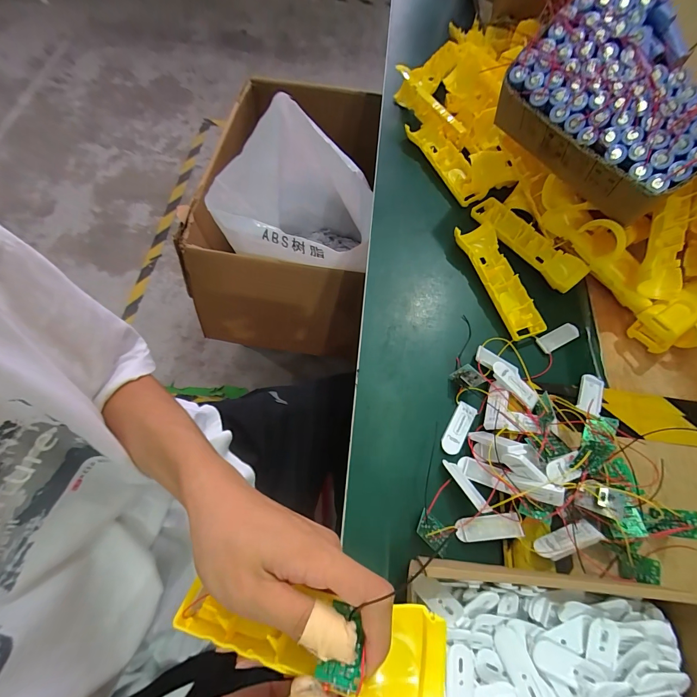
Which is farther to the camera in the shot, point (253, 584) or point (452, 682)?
point (452, 682)

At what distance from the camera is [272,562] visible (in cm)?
18.7

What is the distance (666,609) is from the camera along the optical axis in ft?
0.83

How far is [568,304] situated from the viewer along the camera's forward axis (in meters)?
0.42

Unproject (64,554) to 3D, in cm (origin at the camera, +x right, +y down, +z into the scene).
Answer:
(-24.1, 17.5, 28.4)

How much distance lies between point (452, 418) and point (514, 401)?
6.6 centimetres

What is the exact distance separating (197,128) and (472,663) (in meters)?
2.10

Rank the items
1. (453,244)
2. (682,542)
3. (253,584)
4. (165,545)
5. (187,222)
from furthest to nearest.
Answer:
(187,222) > (453,244) > (165,545) > (682,542) > (253,584)

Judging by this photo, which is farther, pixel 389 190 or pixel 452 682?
pixel 389 190

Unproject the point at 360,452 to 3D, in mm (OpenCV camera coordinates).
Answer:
(13, 108, 349)

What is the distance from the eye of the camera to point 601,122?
0.33 meters

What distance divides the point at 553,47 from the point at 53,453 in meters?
0.60

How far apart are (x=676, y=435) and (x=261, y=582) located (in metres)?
0.43

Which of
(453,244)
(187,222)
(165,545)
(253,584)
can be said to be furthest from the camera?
(187,222)

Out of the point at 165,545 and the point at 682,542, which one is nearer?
the point at 682,542

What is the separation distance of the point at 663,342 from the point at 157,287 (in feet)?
4.72

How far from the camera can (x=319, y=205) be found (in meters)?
0.96

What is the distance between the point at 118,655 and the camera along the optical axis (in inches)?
11.13

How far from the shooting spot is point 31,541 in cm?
26.0

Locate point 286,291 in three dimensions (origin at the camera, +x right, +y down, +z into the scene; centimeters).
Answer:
(-13.6, -12.5, 72.9)

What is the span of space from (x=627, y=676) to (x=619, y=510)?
113 millimetres

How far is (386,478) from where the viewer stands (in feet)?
1.10

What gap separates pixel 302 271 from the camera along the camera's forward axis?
0.70m
